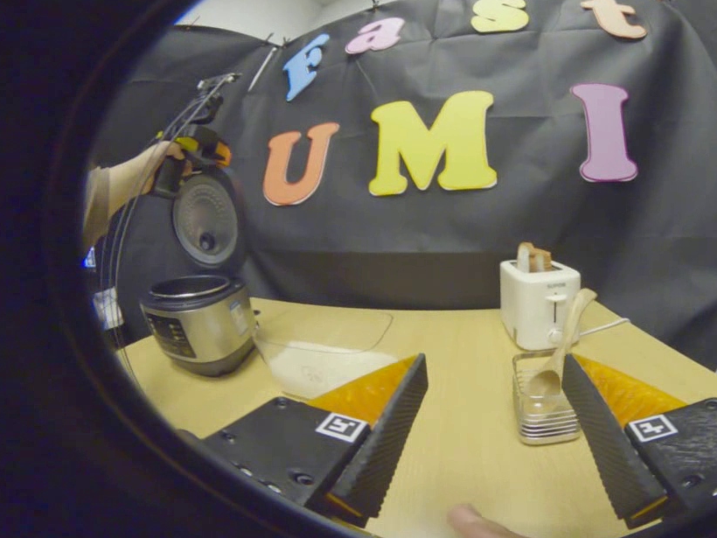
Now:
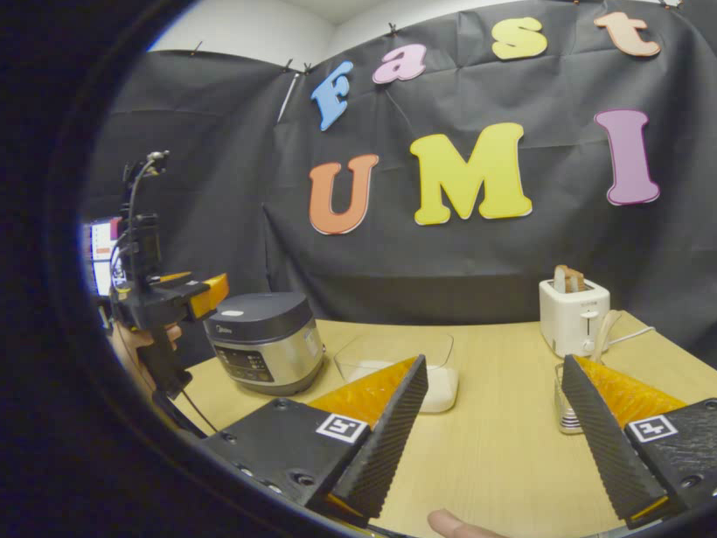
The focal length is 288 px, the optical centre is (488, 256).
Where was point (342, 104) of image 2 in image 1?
[311, 74]
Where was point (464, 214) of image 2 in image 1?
[422, 185]
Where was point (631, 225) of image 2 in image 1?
[605, 205]
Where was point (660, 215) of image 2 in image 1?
[637, 197]
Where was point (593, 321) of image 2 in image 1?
[560, 306]
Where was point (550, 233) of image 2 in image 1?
[515, 208]
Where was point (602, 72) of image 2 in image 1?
[584, 49]
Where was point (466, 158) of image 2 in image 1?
[429, 125]
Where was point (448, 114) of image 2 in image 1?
[416, 81]
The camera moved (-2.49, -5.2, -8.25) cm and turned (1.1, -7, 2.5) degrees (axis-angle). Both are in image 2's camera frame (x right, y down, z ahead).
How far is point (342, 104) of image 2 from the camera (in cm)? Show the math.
In image 1: (311, 74)
Lens distortion: too large to triangulate
Estimated depth ≈ 89.6 cm
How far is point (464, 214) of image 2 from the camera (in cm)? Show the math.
In image 1: (422, 185)
Lens distortion: too large to triangulate
Estimated depth ≈ 81.9 cm
